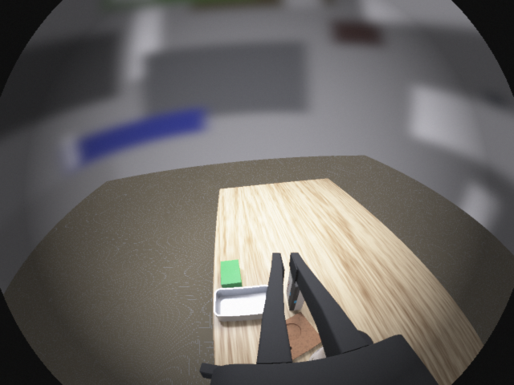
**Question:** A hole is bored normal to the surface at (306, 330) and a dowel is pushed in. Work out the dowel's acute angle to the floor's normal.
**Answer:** 0°

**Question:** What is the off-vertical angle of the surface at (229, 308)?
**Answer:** 90°

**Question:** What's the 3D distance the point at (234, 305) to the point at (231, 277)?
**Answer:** 6 cm

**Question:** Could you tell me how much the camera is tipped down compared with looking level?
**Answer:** 27°

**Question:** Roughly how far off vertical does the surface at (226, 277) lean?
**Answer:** 90°

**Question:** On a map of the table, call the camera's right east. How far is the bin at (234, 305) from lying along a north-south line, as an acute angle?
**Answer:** 85°

